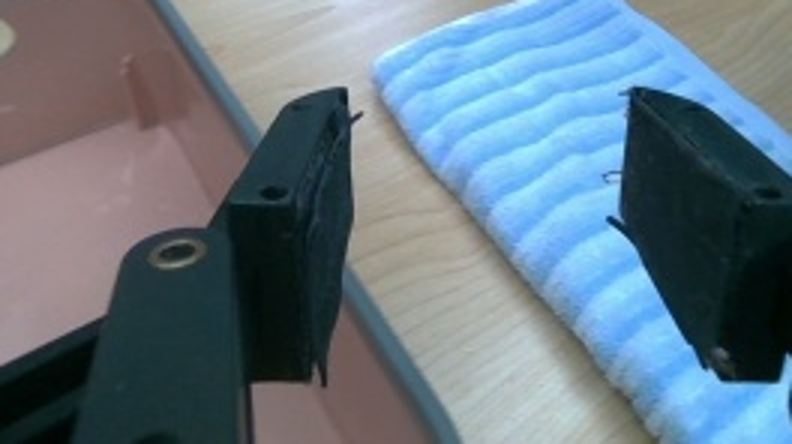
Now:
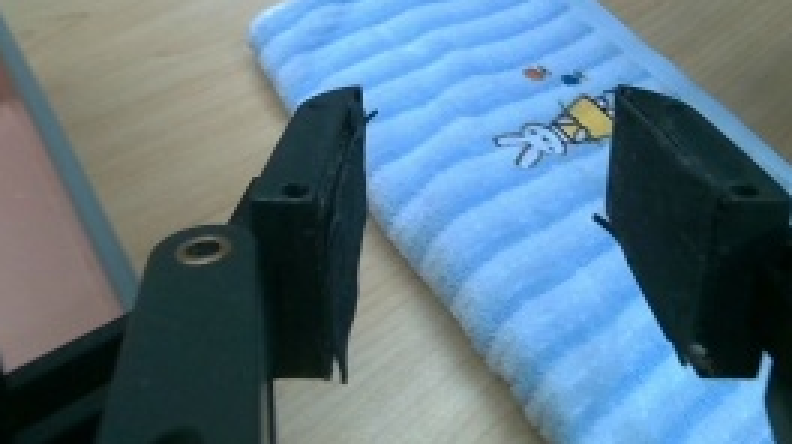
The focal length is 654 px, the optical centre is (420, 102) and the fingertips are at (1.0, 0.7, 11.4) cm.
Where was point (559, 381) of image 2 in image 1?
[680, 395]
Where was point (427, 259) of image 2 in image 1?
[550, 282]
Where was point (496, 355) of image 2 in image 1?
[618, 370]
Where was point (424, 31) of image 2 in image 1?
[531, 73]
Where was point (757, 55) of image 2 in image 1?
out of view
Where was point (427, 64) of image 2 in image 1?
[536, 104]
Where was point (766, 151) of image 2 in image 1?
out of view
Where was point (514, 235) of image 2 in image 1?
[629, 263]
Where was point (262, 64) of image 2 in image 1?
[385, 99]
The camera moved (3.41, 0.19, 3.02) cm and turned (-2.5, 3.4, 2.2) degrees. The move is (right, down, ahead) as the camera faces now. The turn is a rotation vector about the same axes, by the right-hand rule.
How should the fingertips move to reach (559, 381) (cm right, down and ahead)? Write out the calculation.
Same point in image 1: (680, 395)
Lens distortion: small
With the camera's turn undone = (680, 395) rotated by (2.5, -3.4, -2.2) degrees = (642, 347)
Disparity in x = 642 - 559 = 83 px
Pixels from centre = 642 - 420 = 222 px
Depth = (focal length * move right - pixels from centre * move ahead) / disparity = (654 * 3.41 - 222 * 3.02) / 83 = (2230.14 - 670.44) / 83 = 1559.7 / 83 = 18.8 cm
Right of the camera = (x - centre x) * depth / focal length = (559 - 420) * 18.8 / 654 = 4.0 cm
Down from the camera = (y - centre y) * depth / focal length = (381 - 102) * 18.8 / 654 = 8.0 cm
From the fingertips = (right, down, depth) - fingertips = (4.0, 8.0, 18.8) - (1.0, 0.7, 11.4) = (3.0, 7.3, 7.4) cm
Is that point where the fingertips would close? no
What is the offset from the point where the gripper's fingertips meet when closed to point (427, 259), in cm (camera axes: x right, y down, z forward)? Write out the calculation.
Same point in image 1: (550, 282)
Lens distortion: small
With the camera's turn undone = (550, 282) rotated by (2.5, -3.4, -2.2) degrees = (515, 246)
Disparity in x = 515 - 427 = 88 px
Pixels from centre = 515 - 420 = 95 px
Depth = (focal length * move right - pixels from centre * move ahead) / disparity = (654 * 3.41 - 95 * 3.02) / 88 = (2230.14 - 286.9) / 88 = 1943.24 / 88 = 22.1 cm
Right of the camera = (x - centre x) * depth / focal length = (427 - 420) * 22.1 / 654 = 0.2 cm
Down from the camera = (y - centre y) * depth / focal length = (259 - 102) * 22.1 / 654 = 5.3 cm
From the fingertips = (right, down, depth) - fingertips = (0.2, 5.3, 22.1) - (1.0, 0.7, 11.4) = (-0.8, 4.6, 10.7) cm
Is that point where the fingertips would close? no
